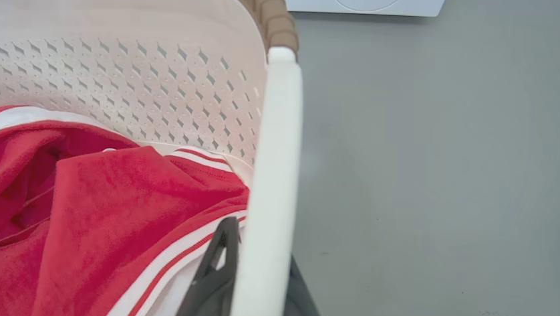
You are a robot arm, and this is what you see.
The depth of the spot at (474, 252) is 8.9 inches.
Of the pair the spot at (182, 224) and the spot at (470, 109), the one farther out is the spot at (470, 109).
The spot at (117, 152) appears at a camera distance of 6.8 inches.
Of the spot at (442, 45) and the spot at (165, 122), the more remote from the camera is the spot at (442, 45).
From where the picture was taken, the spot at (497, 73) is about 10.8 inches away.
